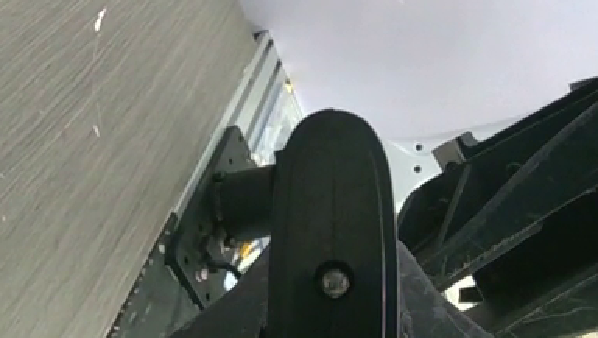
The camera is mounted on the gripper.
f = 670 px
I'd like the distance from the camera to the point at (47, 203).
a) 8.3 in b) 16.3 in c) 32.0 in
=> b
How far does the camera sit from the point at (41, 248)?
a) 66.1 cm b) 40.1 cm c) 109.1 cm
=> b
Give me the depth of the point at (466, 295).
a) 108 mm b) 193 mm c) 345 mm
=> b
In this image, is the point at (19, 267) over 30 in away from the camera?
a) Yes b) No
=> b
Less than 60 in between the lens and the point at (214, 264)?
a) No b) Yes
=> b
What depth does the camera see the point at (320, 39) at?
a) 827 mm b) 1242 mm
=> a
